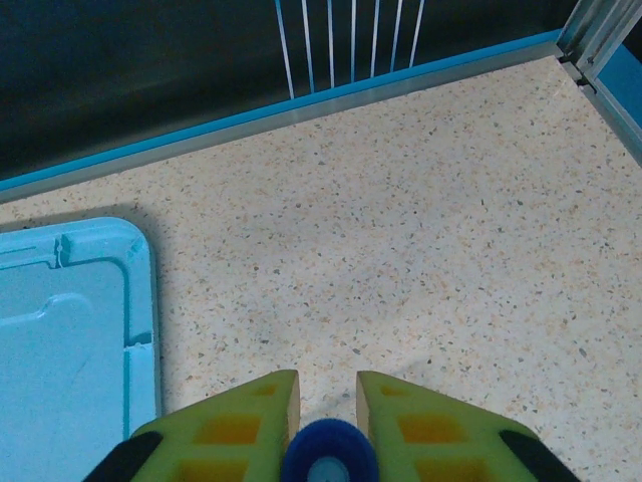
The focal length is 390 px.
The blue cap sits 3 centimetres from the gripper's fingertips.
